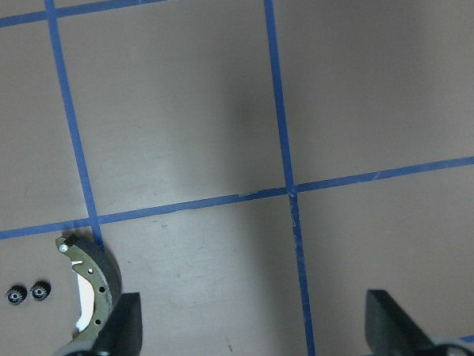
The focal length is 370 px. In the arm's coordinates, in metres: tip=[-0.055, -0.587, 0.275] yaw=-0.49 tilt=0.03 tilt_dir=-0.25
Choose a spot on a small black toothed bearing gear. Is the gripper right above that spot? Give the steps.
Small black toothed bearing gear: at (41, 290)
Spot straight below the gripper: (228, 190)
Offset right in the picture ≈ -0.228 m
Offset up in the picture ≈ -0.115 m
Picture right, in the arm's axes = (cos(yaw), sin(yaw)) = (cos(-0.49), sin(-0.49)) = (0.882, -0.471)
Picture up, in the arm's axes = (-sin(yaw), cos(yaw)) = (0.471, 0.882)
Move = offset right * picture right + offset up * picture up = -0.228 * (0.882, -0.471) + (-0.115) * (0.471, 0.882) = (-0.255, 0.006) m
New position = tip + move = (-0.055, -0.587) + (-0.255, 0.006) = (-0.310, -0.581) m
Length of the move = sqrt((-0.255)^2 + 0.006^2) = 0.255 m
Lined up (within 0.02 m)? 0.255 >= 0.02, so no
